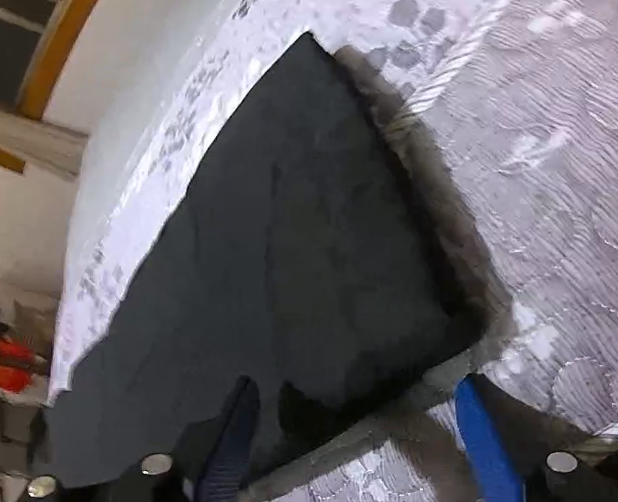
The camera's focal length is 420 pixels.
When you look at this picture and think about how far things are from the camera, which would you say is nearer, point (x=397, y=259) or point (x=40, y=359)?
point (x=397, y=259)
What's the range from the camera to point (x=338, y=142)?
about 169 mm
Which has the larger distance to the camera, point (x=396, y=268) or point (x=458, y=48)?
point (x=458, y=48)
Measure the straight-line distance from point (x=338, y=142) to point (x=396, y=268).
about 67 mm
